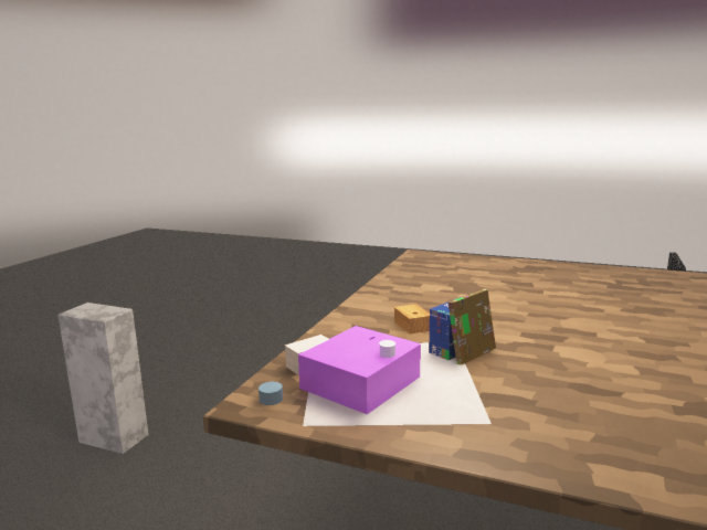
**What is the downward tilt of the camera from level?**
Approx. 16 deg.

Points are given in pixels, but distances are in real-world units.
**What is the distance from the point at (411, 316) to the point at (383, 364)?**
Approx. 11.2 in.

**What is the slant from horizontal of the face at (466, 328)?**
Approx. 77 deg.

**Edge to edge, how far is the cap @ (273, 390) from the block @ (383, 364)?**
Approx. 1.4 in.

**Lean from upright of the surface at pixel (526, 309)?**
Approx. 90 deg.

